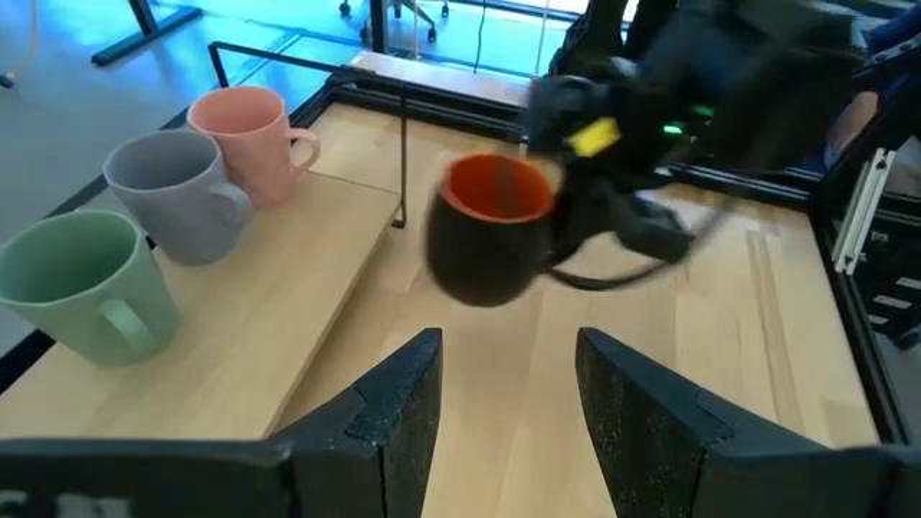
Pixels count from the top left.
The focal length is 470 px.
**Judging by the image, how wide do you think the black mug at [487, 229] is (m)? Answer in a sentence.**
To fit around the black mug at [487, 229], the fingers should spread 0.094m.

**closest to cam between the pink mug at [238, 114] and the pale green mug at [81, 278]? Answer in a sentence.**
Looking at the pink mug at [238, 114] and the pale green mug at [81, 278], the camera sits closer to the pale green mug.

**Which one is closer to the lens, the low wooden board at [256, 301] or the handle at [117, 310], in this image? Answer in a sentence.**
Depth-wise, of the low wooden board at [256, 301] and the handle at [117, 310], the nearer is the handle.

